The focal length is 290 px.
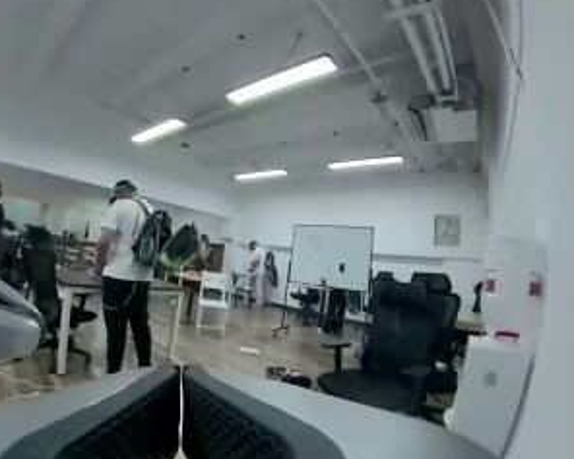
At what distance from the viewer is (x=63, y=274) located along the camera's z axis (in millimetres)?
1946

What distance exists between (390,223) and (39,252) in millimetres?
5349

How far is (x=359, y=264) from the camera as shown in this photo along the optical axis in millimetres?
4244

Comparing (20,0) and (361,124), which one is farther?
(361,124)

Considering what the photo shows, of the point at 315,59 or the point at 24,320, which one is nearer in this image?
the point at 24,320

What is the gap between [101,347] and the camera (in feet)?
7.663

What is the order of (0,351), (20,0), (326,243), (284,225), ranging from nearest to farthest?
(0,351)
(20,0)
(326,243)
(284,225)

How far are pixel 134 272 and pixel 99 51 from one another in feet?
10.506

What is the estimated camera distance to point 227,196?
19.611 ft

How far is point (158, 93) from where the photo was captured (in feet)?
13.181

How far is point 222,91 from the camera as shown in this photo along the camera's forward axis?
4027mm

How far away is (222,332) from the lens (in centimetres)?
380.3

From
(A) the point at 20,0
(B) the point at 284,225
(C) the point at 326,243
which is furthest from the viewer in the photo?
(B) the point at 284,225

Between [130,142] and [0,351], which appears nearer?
[0,351]

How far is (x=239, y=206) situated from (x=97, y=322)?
387.3 centimetres

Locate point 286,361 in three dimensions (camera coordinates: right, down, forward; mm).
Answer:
(40, 1518, 3310)

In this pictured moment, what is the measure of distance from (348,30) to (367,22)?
22.1cm

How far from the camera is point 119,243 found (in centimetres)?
184.0

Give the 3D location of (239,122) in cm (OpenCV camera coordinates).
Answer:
(-73.7, -179.3, 470.4)

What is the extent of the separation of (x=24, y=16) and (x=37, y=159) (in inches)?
93.25

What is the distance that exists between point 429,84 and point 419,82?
35.80 inches

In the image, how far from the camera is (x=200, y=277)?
4.160m

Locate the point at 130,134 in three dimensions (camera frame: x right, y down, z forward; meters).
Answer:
(-2.822, -1.805, 4.719)
